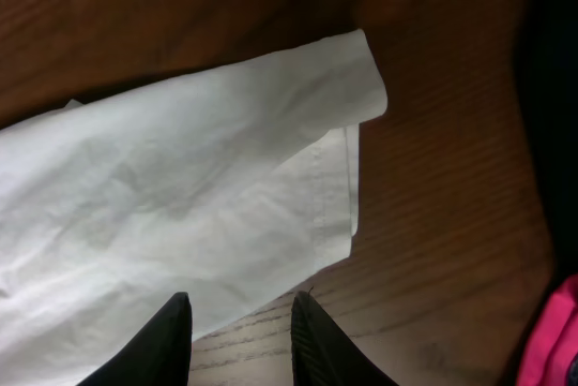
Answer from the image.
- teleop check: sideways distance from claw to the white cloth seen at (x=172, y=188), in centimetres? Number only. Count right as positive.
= -4.2
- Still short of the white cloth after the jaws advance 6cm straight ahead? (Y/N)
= Y.
